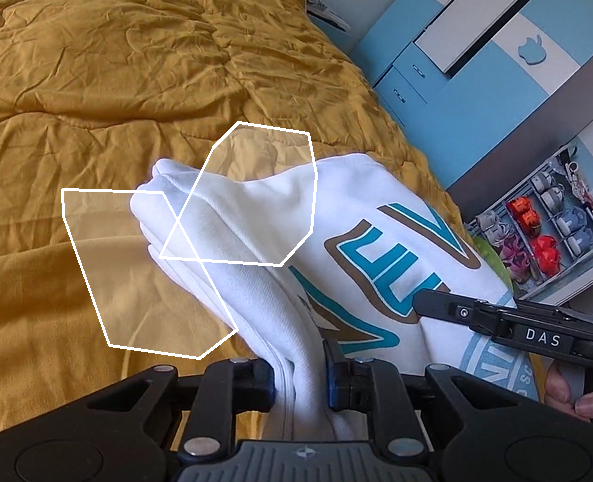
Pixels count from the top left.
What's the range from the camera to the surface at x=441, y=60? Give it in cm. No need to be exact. 143
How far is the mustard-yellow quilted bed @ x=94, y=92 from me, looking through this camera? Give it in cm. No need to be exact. 26
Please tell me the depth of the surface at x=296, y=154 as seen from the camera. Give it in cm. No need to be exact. 36
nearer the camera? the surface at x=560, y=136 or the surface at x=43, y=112 surface at x=43, y=112
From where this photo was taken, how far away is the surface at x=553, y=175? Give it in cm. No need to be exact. 132
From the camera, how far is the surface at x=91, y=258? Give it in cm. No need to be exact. 17
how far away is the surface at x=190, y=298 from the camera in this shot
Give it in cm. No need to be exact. 19
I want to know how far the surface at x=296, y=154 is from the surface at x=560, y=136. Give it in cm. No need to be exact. 165
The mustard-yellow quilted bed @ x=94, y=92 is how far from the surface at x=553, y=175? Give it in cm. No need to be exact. 178
